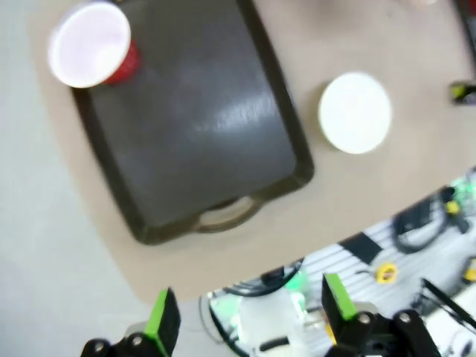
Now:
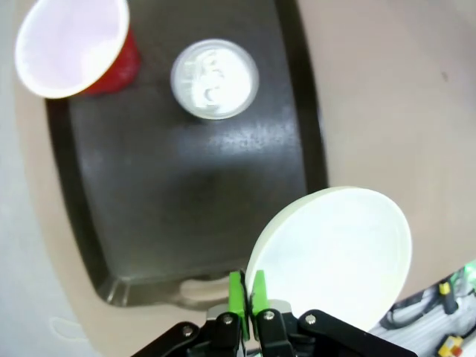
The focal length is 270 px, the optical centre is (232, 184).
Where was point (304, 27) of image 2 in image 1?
out of view
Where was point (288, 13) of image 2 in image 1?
out of view
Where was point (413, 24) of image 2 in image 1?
out of view
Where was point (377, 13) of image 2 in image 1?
out of view
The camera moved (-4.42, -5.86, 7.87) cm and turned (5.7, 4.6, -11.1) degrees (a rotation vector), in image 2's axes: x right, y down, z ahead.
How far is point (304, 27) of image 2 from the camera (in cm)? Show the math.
In image 1: out of view, so can't triangulate
Depth by eye ≈ 25.2 cm
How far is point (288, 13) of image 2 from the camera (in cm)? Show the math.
In image 1: out of view, so can't triangulate
Depth by eye ≈ 24.8 cm
